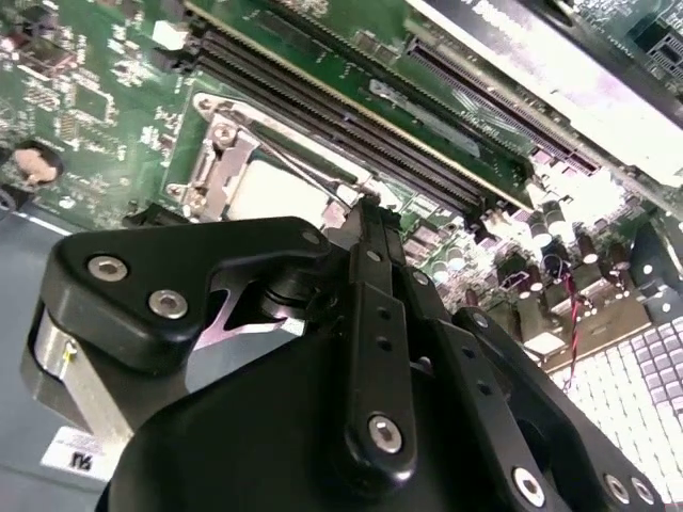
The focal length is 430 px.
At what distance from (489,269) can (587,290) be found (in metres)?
0.047

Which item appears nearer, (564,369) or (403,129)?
(403,129)

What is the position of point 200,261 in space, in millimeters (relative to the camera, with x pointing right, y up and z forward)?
(-28, -2, 85)

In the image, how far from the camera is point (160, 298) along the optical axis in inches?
2.87

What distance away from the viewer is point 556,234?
190 millimetres

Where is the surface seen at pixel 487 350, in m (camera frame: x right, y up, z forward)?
(0.038, -0.025, 0.108)

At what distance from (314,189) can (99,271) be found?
0.422 ft

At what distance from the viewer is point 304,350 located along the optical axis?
8.1 cm

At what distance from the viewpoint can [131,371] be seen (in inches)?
2.78

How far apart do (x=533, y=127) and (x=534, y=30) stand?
0.082 meters

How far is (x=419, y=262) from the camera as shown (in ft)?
0.746

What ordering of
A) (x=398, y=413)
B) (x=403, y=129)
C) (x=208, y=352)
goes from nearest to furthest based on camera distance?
(x=398, y=413), (x=403, y=129), (x=208, y=352)

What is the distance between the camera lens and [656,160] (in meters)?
0.093

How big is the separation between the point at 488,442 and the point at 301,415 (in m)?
0.031

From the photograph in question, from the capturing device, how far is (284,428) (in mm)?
64

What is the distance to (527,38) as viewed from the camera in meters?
0.081

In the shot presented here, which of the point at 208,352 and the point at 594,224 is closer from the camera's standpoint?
the point at 594,224

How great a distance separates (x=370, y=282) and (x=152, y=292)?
0.051 metres

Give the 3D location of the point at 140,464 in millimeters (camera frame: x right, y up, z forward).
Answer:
(-25, -26, 52)

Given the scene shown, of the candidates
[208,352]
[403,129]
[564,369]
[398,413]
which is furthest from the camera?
[208,352]

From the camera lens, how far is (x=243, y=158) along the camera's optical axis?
18.5 centimetres

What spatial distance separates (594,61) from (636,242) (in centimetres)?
14.7

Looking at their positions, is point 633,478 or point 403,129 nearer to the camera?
point 633,478
